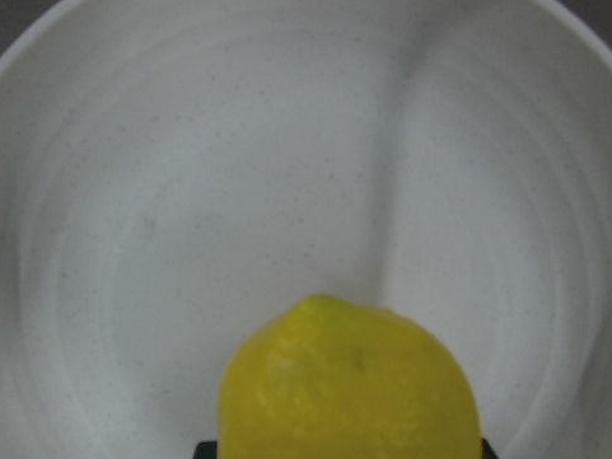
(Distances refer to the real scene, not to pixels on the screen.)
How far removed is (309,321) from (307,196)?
4.3cm

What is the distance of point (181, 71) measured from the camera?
15.5 cm

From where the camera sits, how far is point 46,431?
0.168 metres

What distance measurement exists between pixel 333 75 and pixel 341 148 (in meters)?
0.019

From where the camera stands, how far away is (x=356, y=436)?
0.122m

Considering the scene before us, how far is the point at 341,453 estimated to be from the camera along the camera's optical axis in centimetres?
12.2

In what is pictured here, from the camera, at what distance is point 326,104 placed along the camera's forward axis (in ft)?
0.525

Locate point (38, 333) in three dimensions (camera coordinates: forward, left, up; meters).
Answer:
(0.167, 0.076, -0.030)

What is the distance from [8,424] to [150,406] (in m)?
0.039

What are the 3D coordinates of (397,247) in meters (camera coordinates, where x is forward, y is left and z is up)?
(0.166, -0.026, -0.005)

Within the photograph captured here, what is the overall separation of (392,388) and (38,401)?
0.344 feet

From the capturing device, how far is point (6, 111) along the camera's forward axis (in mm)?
142

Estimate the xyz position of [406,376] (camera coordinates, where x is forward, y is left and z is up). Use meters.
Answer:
(0.129, -0.022, -0.032)

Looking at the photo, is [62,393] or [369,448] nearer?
[369,448]

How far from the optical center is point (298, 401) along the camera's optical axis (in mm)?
125

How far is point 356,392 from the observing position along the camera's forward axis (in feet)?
0.412

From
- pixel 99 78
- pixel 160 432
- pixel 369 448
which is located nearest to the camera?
pixel 369 448

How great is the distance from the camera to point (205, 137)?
0.529 feet

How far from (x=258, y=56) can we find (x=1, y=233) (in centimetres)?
8.3

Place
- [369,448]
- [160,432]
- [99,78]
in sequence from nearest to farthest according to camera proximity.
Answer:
[369,448], [99,78], [160,432]

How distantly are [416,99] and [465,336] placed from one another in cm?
6.8

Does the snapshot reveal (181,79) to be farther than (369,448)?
Yes
